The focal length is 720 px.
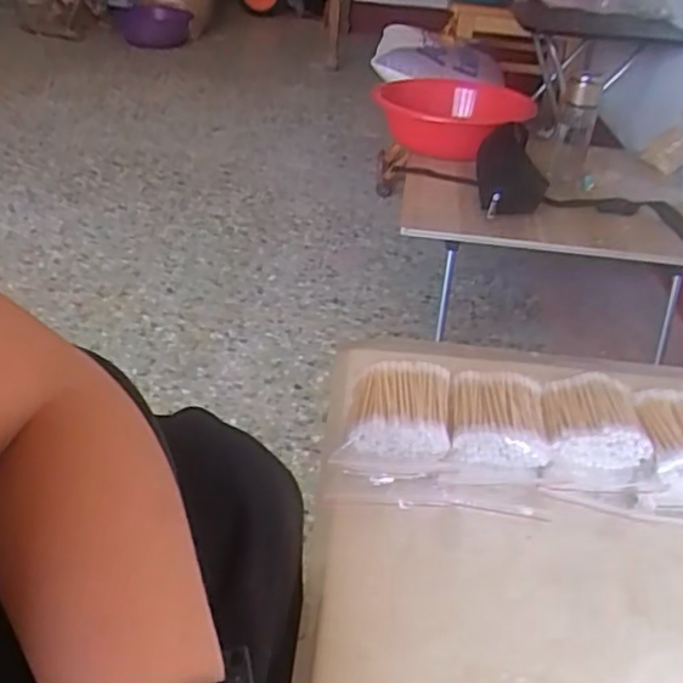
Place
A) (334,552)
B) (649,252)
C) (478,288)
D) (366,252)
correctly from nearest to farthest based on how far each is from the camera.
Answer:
(334,552) → (649,252) → (478,288) → (366,252)

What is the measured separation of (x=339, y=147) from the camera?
7.924 ft

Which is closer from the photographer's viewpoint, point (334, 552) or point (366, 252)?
point (334, 552)

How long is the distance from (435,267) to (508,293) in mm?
180

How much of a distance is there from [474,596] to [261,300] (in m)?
1.15

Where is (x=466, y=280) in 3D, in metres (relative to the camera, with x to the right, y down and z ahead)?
(0.284, -0.140, 1.633)

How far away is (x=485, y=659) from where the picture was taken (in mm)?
374

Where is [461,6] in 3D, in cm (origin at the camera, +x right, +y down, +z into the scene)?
(35.7, -100.0, 213.9)

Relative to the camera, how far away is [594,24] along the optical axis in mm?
1764

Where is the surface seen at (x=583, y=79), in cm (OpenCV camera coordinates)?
(44.0, -47.5, 129.9)

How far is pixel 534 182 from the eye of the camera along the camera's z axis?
1.19m

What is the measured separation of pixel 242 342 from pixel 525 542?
3.236ft

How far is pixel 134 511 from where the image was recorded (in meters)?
0.27

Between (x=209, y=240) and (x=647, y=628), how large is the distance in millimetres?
1521

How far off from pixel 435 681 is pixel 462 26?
215.2 centimetres

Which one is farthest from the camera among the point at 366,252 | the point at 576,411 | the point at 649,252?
the point at 366,252

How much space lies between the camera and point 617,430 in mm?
448

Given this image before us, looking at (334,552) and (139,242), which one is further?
(139,242)

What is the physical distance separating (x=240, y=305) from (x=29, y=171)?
98.6 cm

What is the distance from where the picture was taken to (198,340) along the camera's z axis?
1.39m

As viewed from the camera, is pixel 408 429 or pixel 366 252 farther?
pixel 366 252

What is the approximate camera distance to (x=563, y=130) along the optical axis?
4.683 ft

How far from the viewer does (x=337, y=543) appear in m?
0.42
